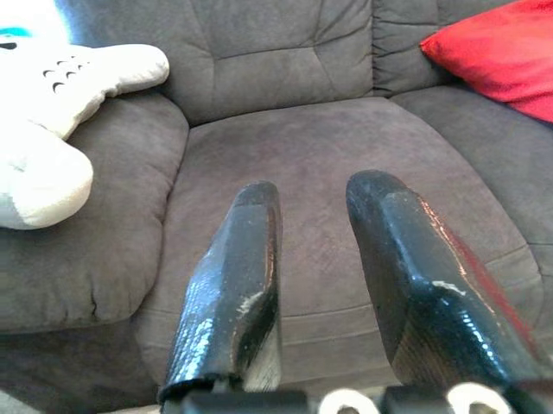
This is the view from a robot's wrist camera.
Operator: Between point (530, 174) and point (60, 271), what's closest to the camera? Tell me briefly.
Robot: Of point (60, 271) and point (530, 174), the one nearer the lens is point (60, 271).
Operator: So is point (457, 15) further from the camera than 530 millimeters, would you say? (Y/N)
Robot: Y.
Operator: Distance from point (457, 15) to point (199, 184), in millimeters? Tell me briefly.
Robot: The distance of point (199, 184) from point (457, 15) is about 694 millimeters.
Operator: How much distance lies between point (530, 174) and point (306, 78), point to point, in millimeters? Tell me briefly.
Robot: The direct distance between point (530, 174) and point (306, 78) works out to 465 millimeters.
Operator: Which has the larger depth value, point (332, 279) or point (211, 186)? Tell me briefly.
Robot: Of point (332, 279) and point (211, 186), the one sitting further away is point (211, 186).
